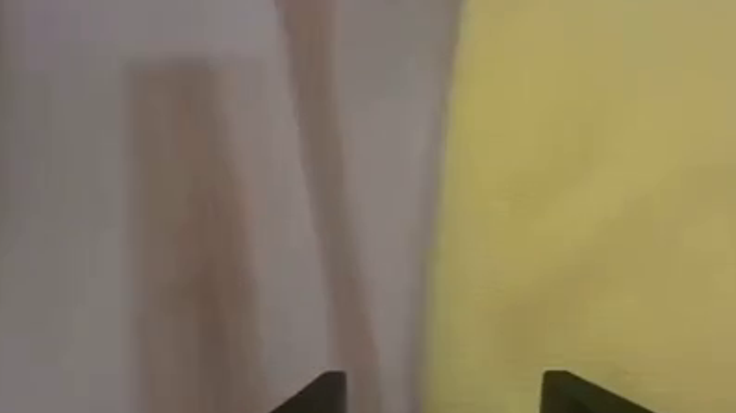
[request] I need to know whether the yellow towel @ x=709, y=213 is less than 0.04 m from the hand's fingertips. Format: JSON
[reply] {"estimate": false}
